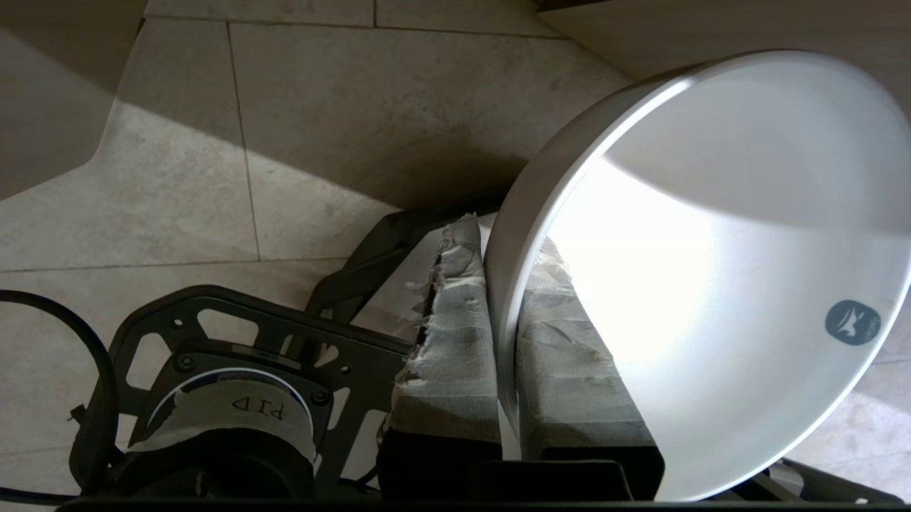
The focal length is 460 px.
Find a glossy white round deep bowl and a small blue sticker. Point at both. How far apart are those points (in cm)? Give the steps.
Glossy white round deep bowl: pixel (748, 310), depth ≈ 14.2 cm
Small blue sticker: pixel (852, 318), depth ≈ 13.1 cm
Offset in the image plane ≈ 2.3 cm
Depth offset = 14.2 - 13.1 = 1.1 cm
Distance = √(offset in the image plane² + depth offset²) = √(2.3² + 1.1²) = 2.5 cm
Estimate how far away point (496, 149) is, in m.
0.707
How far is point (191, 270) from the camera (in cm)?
69.4
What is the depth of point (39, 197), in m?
0.615
